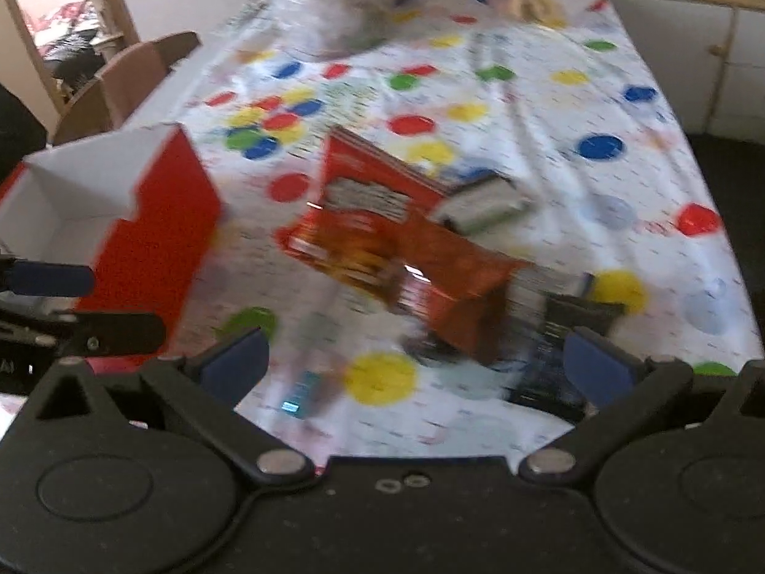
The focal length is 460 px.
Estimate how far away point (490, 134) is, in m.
0.465
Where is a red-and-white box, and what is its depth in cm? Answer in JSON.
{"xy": [102, 214], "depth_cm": 46.3}
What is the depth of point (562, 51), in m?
0.582
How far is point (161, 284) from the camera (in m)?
0.335
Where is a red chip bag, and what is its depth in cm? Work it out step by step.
Location: (347, 234)
Edge pixels: (327, 273), (392, 156)
Apparent size = sqrt((392 - 327)^2 + (273 - 156)^2) = 134 px
Real size: about 10.2 cm
Distance = focal length * real size / apparent size = 460 * 10.2 / 134 = 35.0 cm
